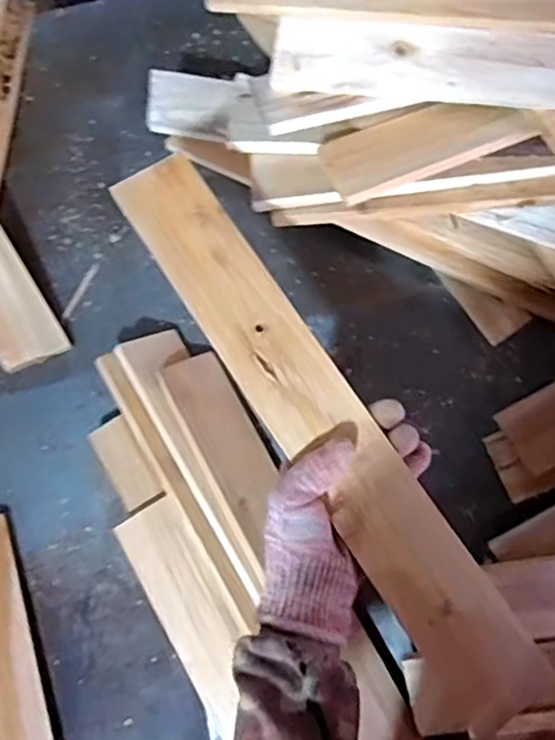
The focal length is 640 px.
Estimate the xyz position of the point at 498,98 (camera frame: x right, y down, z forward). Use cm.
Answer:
(20.7, -25.5, 55.5)

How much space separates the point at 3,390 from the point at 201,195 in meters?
0.351

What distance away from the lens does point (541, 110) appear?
0.552m

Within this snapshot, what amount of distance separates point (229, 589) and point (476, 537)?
24.8cm

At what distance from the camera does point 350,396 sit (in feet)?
1.598

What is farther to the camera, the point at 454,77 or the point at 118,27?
the point at 118,27

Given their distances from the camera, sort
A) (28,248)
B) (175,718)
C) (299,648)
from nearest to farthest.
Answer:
(299,648), (175,718), (28,248)

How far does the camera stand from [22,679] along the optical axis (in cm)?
68.3

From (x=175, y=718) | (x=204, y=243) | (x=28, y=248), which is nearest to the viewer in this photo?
(x=204, y=243)

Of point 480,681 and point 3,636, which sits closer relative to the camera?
point 480,681

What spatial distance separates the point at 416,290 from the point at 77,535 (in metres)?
0.442

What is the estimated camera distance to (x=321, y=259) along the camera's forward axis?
72.3cm

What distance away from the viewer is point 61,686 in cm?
69.9

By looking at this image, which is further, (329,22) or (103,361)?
(103,361)

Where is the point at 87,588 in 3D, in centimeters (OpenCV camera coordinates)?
(-18.7, 21.5, 70.8)

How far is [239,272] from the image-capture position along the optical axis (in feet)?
1.684

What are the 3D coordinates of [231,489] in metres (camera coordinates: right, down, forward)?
(-0.041, 0.111, 0.647)

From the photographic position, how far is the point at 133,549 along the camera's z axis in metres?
0.661

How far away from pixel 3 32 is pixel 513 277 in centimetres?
69.1

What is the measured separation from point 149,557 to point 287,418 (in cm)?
25.3

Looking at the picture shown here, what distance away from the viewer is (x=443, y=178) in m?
0.586

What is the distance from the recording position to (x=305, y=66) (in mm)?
571

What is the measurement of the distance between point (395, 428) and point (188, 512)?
0.257 metres
